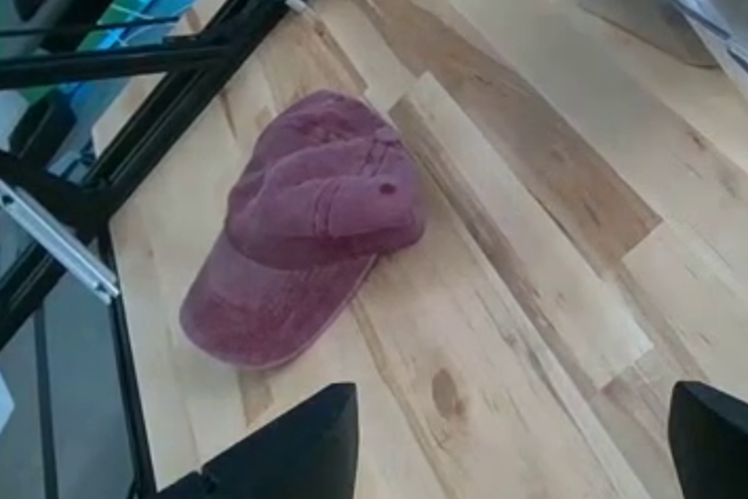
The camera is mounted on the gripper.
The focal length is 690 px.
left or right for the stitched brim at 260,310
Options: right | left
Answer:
left
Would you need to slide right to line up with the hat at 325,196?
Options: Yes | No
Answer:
No
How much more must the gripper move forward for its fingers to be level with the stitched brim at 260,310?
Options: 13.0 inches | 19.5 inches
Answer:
13.0 inches
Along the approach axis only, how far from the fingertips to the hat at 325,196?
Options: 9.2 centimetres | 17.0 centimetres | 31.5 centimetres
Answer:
31.5 centimetres
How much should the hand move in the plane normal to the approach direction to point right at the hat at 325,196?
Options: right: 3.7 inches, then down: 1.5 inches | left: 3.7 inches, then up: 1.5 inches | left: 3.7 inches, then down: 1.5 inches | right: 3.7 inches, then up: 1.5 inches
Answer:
left: 3.7 inches, then down: 1.5 inches
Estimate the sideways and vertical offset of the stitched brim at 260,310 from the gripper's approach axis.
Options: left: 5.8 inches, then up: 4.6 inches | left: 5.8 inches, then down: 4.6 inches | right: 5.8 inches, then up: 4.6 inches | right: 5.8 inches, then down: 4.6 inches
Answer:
left: 5.8 inches, then down: 4.6 inches
